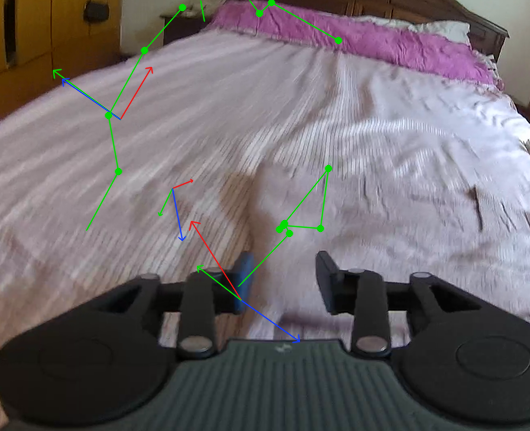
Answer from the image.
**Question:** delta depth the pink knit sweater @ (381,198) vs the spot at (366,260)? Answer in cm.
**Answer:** 8.3

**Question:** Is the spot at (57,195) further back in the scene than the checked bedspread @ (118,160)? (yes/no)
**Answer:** No

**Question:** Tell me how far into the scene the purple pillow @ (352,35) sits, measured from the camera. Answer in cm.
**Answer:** 128.8

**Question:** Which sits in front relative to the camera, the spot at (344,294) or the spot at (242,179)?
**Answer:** spot at (344,294)

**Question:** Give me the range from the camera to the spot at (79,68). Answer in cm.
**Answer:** 178.4

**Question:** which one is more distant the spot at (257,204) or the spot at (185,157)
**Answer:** spot at (185,157)

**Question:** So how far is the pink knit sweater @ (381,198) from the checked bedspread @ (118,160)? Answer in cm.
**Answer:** 31.6

